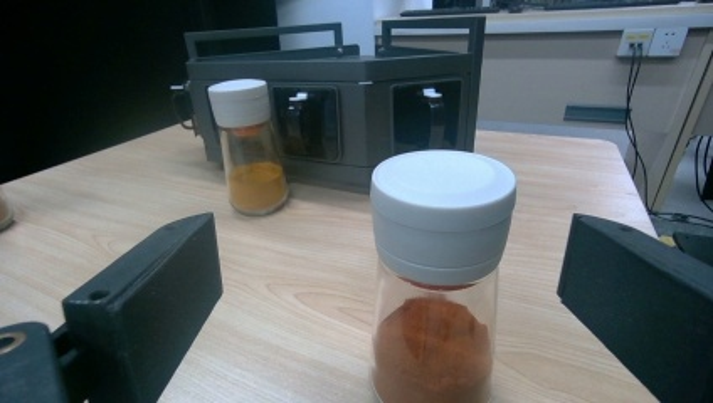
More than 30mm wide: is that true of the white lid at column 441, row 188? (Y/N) Y.
